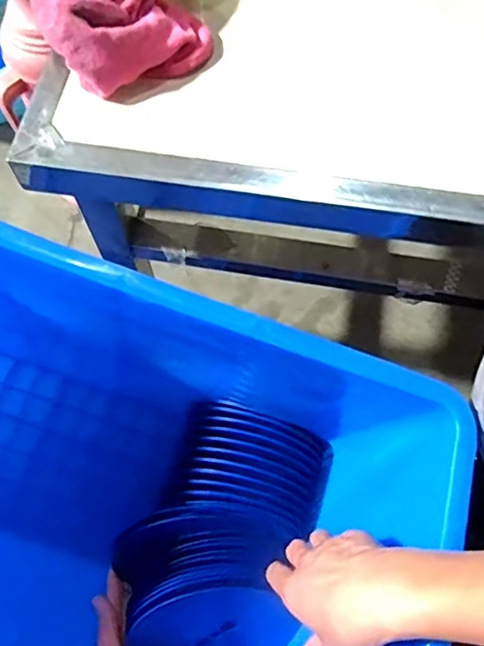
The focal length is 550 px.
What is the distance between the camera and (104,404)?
757 millimetres

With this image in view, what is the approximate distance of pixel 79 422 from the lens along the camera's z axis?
748 mm

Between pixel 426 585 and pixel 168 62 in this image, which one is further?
pixel 168 62

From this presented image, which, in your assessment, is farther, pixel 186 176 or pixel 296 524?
pixel 296 524

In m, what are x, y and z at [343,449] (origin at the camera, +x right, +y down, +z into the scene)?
(0.115, 0.143, 0.632)

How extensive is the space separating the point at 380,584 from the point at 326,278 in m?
0.307

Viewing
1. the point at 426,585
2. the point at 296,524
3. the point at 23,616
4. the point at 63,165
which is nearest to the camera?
the point at 426,585

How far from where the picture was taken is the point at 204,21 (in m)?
0.468

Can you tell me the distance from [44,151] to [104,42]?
0.304 feet

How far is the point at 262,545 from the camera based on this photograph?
589 millimetres

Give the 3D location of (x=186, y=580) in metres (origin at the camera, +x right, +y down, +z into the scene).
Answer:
(-0.058, 0.265, 0.570)

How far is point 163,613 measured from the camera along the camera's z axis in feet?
1.822

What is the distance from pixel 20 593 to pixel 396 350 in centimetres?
62.7

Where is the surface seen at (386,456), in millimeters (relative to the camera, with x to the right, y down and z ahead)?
(136, 126, 525)

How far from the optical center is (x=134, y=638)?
55.1 centimetres

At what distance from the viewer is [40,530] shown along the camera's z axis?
0.703m

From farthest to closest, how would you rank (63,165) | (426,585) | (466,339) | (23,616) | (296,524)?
(466,339)
(23,616)
(296,524)
(63,165)
(426,585)

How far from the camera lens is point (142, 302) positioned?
0.421 m

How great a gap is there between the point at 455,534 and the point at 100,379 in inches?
19.31

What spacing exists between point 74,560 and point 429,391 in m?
0.520

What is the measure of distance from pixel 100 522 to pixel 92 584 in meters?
0.076

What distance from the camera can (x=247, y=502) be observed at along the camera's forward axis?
1.957 ft

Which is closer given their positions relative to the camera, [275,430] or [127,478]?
[275,430]
